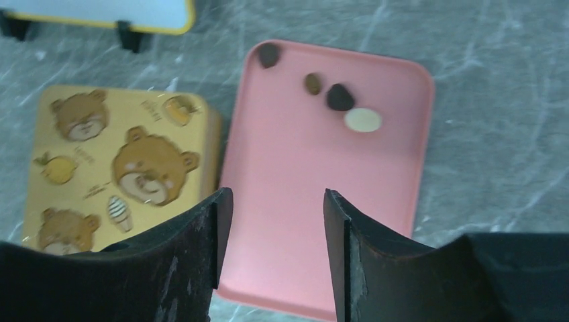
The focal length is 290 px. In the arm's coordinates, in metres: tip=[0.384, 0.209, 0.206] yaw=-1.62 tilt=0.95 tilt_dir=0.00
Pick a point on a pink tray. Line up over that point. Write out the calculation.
Pink tray: at (295, 155)
Spot straight below the gripper: (297, 189)
Gap right in the picture ≈ -0.002 m
Gap up in the picture ≈ 0.039 m
Picture right, in the arm's axes = (cos(yaw), sin(yaw)) = (cos(-1.62), sin(-1.62)) = (-0.049, -0.999)
Picture up, in the arm's axes = (-sin(yaw), cos(yaw)) = (0.999, -0.049)
Move = gap right * picture right + gap up * picture up = -0.002 * (-0.049, -0.999) + 0.039 * (0.999, -0.049) = (0.039, 0.000) m
Goal = tip + move = (0.384, 0.209) + (0.039, 0.000) = (0.423, 0.209) m
Distance to move = sqrt(0.039^2 + 0.000^2) = 0.039 m
Lined up before the move (within 0.02 m)? 0.039 >= 0.02, so no
